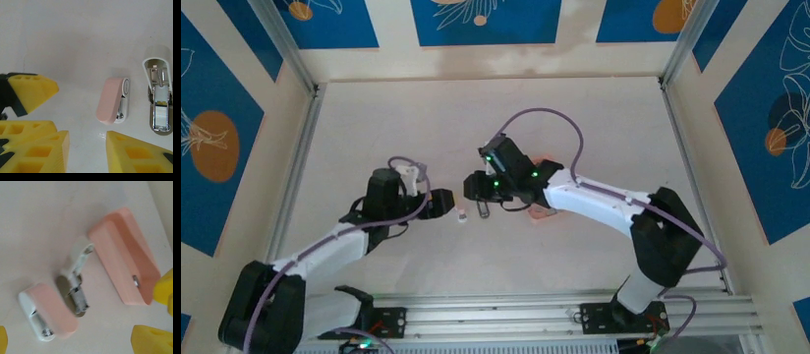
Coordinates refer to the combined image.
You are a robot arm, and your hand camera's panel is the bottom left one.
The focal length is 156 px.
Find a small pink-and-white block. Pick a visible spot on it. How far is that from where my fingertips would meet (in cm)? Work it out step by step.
Where the fingertips would meet: at (69, 333), depth ~ 9.4 cm
Small pink-and-white block: at (48, 311), depth ~ 15.4 cm
Ahead = object depth - fingertip depth = 15.4 - 9.4 = 6.0 cm
Right of the fingertips ~ -2.0 cm
Down from the fingertips ~ 0.1 cm
Distance = sqrt(ahead**2 + right**2 + down**2) = sqrt(6.0**2 + (-2.0)**2 + 0.1**2) = 6.3 cm
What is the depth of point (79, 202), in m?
0.30
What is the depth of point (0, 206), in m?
0.19
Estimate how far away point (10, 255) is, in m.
0.18
